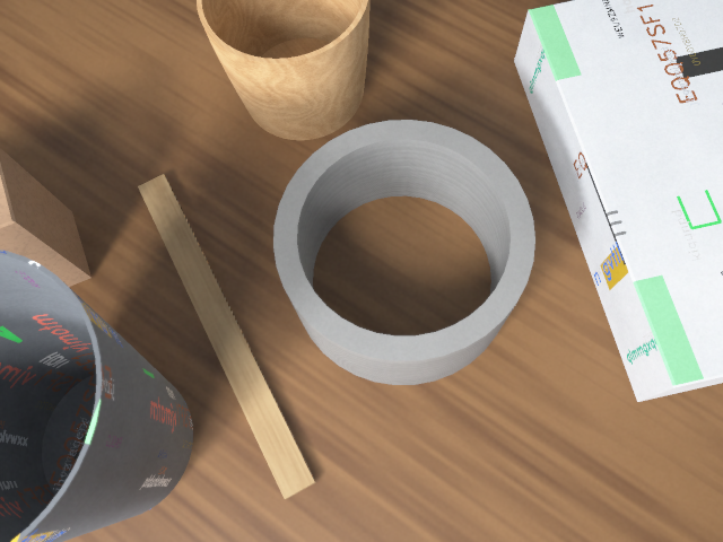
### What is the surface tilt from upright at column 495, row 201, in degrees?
0°

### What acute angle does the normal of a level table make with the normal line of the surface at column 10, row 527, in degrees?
84°

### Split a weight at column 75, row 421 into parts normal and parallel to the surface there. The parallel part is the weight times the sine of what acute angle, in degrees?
0°

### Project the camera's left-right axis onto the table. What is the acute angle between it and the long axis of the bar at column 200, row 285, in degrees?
62°

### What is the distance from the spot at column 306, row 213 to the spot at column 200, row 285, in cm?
6.2 cm

